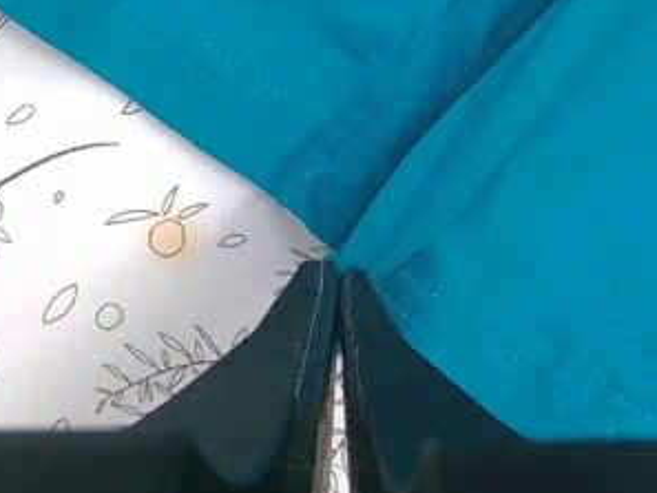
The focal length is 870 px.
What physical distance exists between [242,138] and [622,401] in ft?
0.330

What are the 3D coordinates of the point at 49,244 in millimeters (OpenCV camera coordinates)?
(-62, -1, 194)

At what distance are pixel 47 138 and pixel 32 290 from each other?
0.113 ft

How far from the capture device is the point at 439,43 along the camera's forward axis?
17.4 centimetres

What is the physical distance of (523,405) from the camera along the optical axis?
0.191 meters

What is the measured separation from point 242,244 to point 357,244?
0.028 meters

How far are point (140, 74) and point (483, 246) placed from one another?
0.081 meters

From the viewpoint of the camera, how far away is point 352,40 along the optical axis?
0.175 m

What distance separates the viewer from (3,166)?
0.191m

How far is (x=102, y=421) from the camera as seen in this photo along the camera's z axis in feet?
0.661

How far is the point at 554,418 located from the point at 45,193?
0.122 m

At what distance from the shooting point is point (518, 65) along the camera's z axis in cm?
17.2

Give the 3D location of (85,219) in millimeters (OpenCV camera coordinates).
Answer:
(-54, -6, 193)

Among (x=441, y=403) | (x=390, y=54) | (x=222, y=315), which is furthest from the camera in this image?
(x=222, y=315)

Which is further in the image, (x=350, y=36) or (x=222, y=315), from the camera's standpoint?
(x=222, y=315)

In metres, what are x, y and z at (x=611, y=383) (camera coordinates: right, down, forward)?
(0.062, 0.030, 0.190)

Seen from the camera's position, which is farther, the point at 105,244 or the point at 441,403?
the point at 105,244

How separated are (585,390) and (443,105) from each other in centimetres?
7.0

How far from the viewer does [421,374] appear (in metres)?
0.096

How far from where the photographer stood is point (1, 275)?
196 millimetres

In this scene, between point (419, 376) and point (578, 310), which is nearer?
point (419, 376)

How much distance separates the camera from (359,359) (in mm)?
100

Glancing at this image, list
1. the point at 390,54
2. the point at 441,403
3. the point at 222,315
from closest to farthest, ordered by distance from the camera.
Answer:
1. the point at 441,403
2. the point at 390,54
3. the point at 222,315
